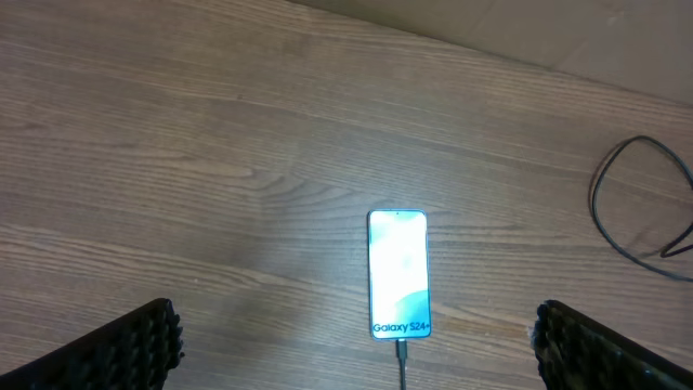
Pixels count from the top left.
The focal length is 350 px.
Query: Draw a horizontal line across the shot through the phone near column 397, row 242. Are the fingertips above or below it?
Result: In the shot, the fingertips are below the phone near column 397, row 242.
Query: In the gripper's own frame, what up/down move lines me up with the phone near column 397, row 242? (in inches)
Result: Shift 7.0 in down.
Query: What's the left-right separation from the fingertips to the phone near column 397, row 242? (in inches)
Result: Just about 2.5 in to the right.
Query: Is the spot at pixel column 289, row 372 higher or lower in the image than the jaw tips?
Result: The spot at pixel column 289, row 372 is lower in the image.
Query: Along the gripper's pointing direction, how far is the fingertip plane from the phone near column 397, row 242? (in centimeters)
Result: About 30.5 cm along the axis.
